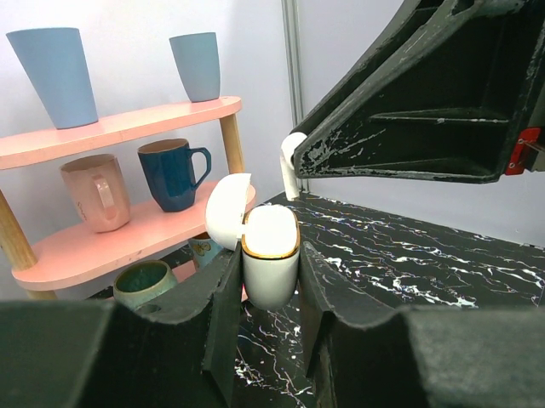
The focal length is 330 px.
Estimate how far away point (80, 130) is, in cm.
45.4
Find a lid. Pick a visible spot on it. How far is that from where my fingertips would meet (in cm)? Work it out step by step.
Where the fingertips would meet: at (269, 250), depth ≈ 14.9 cm
Lid: at (226, 207), depth ≈ 12.2 cm
Forward = object depth − fingertip depth = 12.2 − 14.9 = -2.7 cm
Right of the fingertips ≈ -1.6 cm
Down from the fingertips ≈ -1.9 cm
Distance = √(forward² + right² + down²) = √((-2.7)² + (-1.6)² + (-1.9)²) = 3.7 cm
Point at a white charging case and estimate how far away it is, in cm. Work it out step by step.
Position in the image: (267, 231)
Opposite edges: (223, 179), (293, 292)
Size in pixels = √((293 − 223)² + (292 − 179)²) = 133 px
True size ≈ 5.3 cm
Depth = focal length × true size / size in pixels = 330 × 5.3 / 133 = 13.2 cm
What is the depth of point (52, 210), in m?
0.61
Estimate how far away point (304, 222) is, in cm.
89.1
